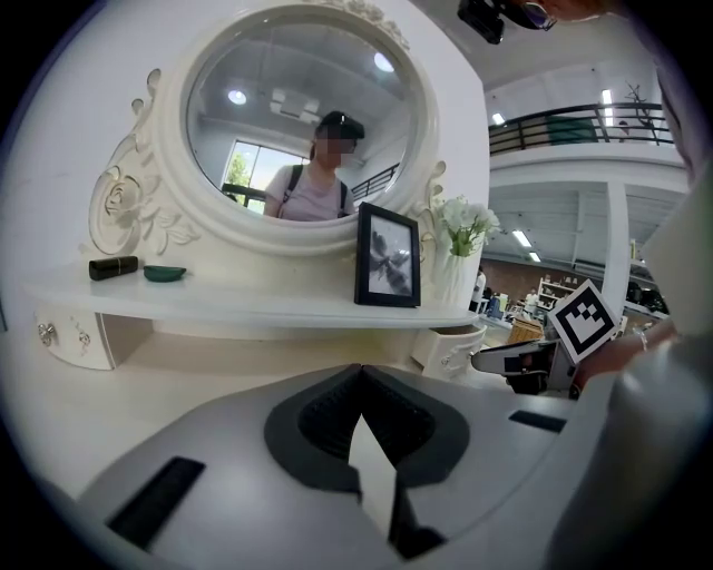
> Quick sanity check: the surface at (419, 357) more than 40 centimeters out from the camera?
no
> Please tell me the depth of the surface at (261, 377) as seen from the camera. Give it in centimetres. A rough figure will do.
16
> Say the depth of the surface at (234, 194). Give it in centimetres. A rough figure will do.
19
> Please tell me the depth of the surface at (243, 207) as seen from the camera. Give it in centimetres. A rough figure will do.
19
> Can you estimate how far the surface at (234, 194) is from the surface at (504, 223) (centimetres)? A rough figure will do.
478
